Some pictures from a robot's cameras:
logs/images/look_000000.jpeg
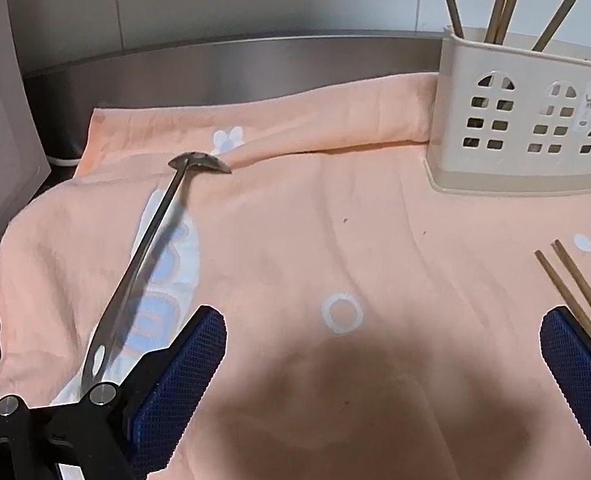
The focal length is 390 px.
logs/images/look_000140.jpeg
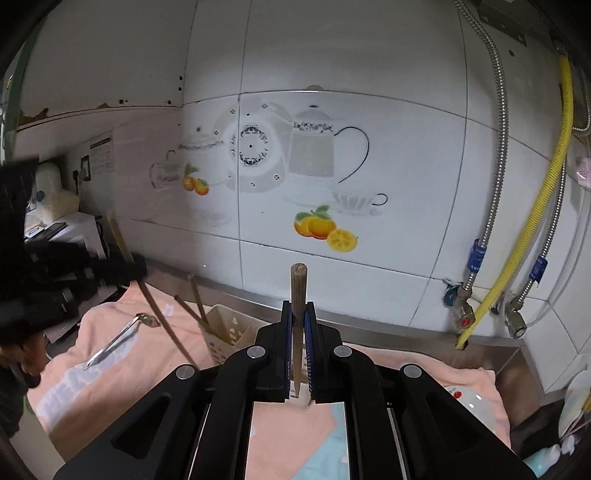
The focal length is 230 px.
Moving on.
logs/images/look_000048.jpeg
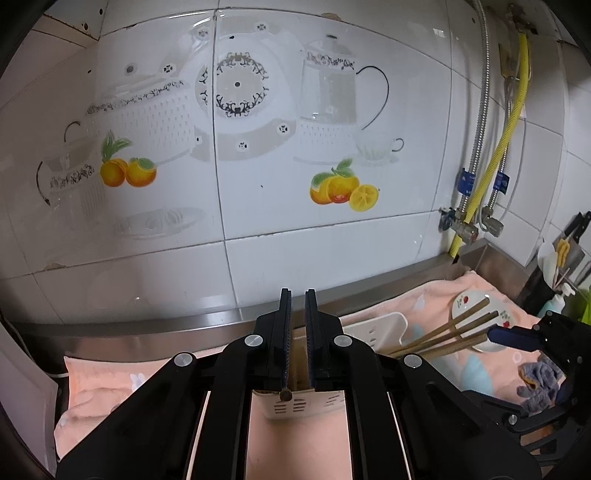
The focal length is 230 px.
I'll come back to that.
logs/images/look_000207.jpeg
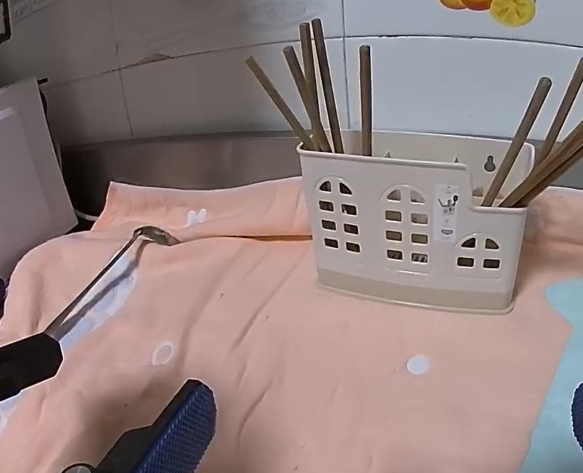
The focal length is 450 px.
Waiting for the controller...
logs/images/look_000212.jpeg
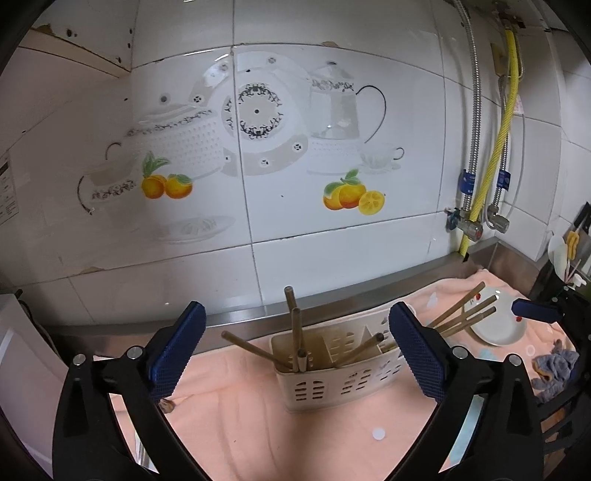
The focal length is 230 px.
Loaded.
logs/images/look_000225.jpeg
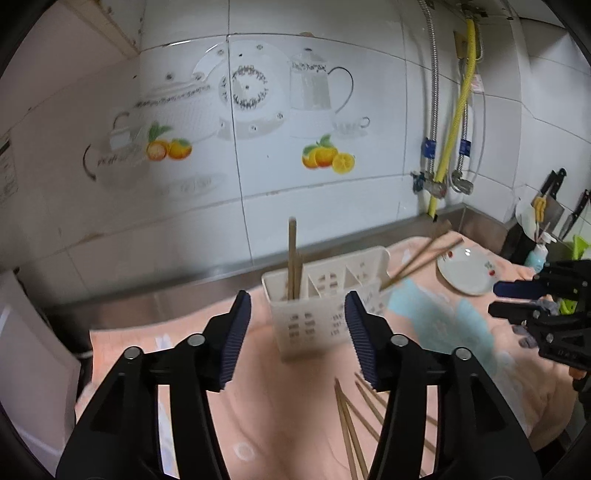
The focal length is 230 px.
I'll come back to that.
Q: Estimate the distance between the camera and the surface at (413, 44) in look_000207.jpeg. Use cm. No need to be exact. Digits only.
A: 42
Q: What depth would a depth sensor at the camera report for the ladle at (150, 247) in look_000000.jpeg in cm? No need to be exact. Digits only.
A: 30
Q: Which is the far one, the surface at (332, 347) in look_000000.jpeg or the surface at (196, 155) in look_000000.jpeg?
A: surface at (196, 155) in look_000000.jpeg
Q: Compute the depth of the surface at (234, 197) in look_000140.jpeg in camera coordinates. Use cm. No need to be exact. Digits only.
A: 36
